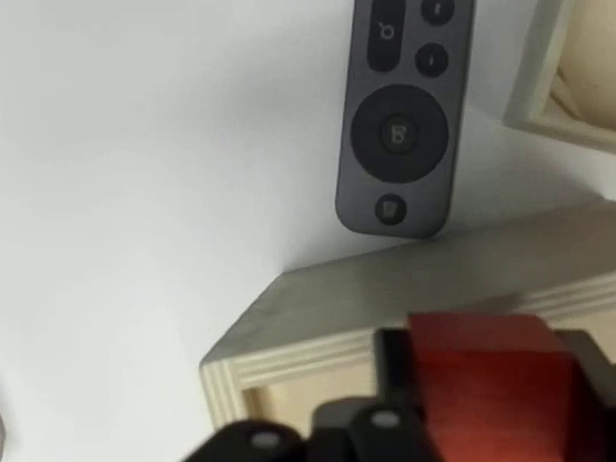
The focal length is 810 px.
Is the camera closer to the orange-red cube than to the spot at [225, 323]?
yes
